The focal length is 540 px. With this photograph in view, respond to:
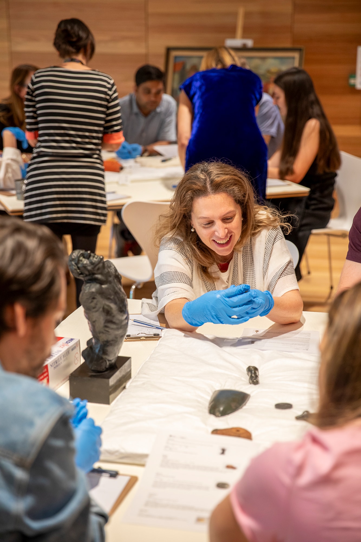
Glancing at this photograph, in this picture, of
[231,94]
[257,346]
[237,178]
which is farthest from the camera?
[231,94]

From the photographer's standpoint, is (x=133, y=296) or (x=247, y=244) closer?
(x=247, y=244)

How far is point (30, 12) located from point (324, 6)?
315 cm

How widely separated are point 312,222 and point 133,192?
3.59 feet

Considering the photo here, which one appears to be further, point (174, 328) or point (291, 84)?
point (291, 84)

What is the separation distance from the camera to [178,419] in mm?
1103

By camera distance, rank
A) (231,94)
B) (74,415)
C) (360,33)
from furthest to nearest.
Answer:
(360,33), (231,94), (74,415)

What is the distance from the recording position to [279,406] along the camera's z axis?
1.14 metres

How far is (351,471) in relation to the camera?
0.62 metres

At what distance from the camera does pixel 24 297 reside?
2.31 ft

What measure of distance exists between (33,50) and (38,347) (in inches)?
236

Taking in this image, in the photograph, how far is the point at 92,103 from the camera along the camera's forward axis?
2381 millimetres

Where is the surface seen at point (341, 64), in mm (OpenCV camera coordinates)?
(1733, -2215, 5785)

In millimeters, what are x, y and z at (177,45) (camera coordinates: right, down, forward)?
(-30, -2460, 5871)

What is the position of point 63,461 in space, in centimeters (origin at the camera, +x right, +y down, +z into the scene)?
(-14, 23, 66)

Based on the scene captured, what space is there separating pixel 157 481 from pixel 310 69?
18.8 feet

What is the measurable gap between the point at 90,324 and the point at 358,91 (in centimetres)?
549

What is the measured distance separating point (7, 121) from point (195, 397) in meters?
2.99

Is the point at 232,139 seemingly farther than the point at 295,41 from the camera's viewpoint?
No

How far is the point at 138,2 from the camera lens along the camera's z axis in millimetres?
5812

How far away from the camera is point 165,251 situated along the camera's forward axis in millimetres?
1786

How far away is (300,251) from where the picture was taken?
3223 millimetres

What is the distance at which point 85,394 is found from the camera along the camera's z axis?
1.25 meters
